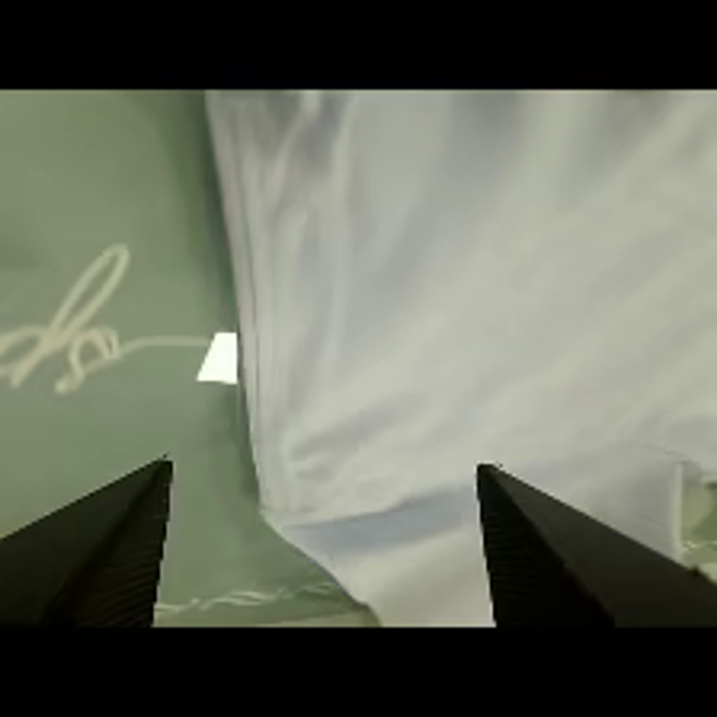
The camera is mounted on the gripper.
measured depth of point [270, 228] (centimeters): 20
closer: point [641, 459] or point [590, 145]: point [590, 145]
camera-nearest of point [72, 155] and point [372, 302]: point [72, 155]
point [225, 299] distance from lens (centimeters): 21
